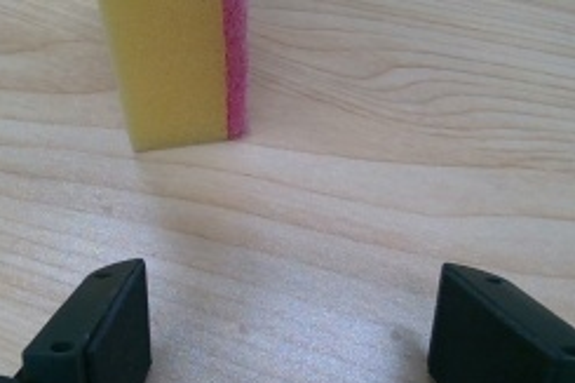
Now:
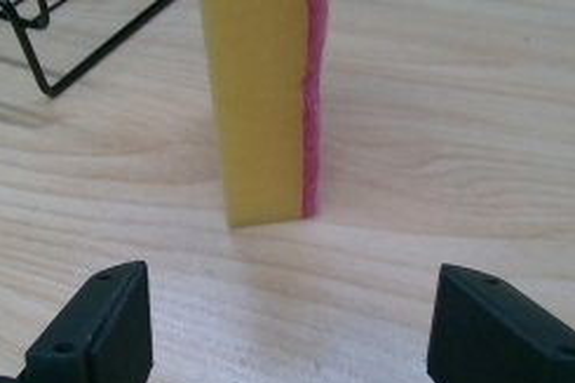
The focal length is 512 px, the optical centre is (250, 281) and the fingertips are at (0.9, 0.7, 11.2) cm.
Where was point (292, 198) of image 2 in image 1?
[214, 120]
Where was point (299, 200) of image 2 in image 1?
[222, 124]
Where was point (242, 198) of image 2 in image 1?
[152, 119]
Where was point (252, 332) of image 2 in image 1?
[159, 287]
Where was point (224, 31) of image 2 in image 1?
out of view
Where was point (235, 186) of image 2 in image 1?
[142, 104]
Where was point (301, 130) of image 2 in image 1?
[223, 38]
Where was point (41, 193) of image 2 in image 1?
out of view
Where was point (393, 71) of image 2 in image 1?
out of view
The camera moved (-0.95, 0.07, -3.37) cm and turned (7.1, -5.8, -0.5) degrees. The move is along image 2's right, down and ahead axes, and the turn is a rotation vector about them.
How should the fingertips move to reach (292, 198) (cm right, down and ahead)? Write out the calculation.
Same point in image 1: (214, 120)
Lens distortion: small
Corrected for the turn = (214, 120) rotated by (-7.1, 5.8, 0.5) degrees = (267, 188)
Parallax in x = 267 - 292 = -25 px
Pixels from centre = 267 - 250 = 17 px
Depth = (focal length * move right - pixels from centre * move ahead) / parallax = (512 * (-0.95) - 17 * (-3.37)) / (-25) = (-486.4 - (-57.29)) / (-25) = -429.11 / (-25) = 17.2 cm
Right of the camera = (x - centre x) * depth / focal length = (292 - 250) * 17.2 / 512 = 1.4 cm
Down from the camera = (y - centre y) * depth / focal length = (198 - 281) * 17.2 / 512 = -2.8 cm
From the fingertips = (right, down, depth) - fingertips = (1.4, -2.8, 17.2) - (0.9, 0.7, 11.2) = (0.5, -3.5, 6.0) cm
Between the fingers? no
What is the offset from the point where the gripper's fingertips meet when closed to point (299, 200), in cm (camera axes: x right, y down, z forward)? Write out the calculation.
Same point in image 1: (222, 124)
Lens distortion: small
Corrected for the turn = (222, 124) rotated by (-7.1, 5.8, 0.5) degrees = (275, 191)
Parallax in x = 275 - 299 = -24 px
Pixels from centre = 275 - 250 = 25 px
Depth = (focal length * move right - pixels from centre * move ahead) / parallax = (512 * (-0.95) - 25 * (-3.37)) / (-24) = (-486.4 - (-84.25)) / (-24) = -402.15 / (-24) = 16.8 cm
Right of the camera = (x - centre x) * depth / focal length = (299 - 250) * 16.8 / 512 = 1.6 cm
Down from the camera = (y - centre y) * depth / focal length = (200 - 281) * 16.8 / 512 = -2.7 cm
From the fingertips = (right, down, depth) - fingertips = (1.6, -2.7, 16.8) - (0.9, 0.7, 11.2) = (0.7, -3.4, 5.6) cm
Between the fingers? no
